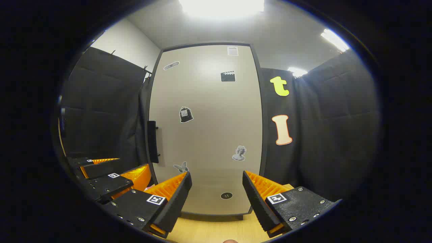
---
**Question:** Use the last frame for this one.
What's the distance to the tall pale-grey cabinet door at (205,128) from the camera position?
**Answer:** 0.302 meters.

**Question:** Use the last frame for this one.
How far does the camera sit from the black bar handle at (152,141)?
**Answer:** Estimated at 0.278 meters.

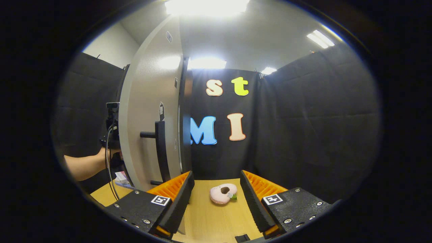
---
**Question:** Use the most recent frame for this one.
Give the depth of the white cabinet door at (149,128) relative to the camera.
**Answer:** I'd say 0.153 meters.

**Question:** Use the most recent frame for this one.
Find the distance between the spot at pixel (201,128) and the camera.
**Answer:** It's 1.019 meters away.

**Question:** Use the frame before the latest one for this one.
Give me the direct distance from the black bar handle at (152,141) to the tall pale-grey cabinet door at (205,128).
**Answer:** About 0.168 meters apart.

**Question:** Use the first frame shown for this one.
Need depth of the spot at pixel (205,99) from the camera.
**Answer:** The camera is 0.305 meters from the spot at pixel (205,99).

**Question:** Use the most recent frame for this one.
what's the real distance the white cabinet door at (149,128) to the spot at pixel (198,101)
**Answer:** 0.960 meters

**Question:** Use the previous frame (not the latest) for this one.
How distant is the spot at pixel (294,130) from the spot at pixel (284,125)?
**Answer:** Roughly 0.115 meters.

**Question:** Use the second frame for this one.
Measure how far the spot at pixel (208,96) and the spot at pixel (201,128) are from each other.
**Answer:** roughly 0.385 meters

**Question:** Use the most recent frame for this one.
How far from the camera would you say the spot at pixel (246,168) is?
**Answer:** Roughly 0.953 meters.

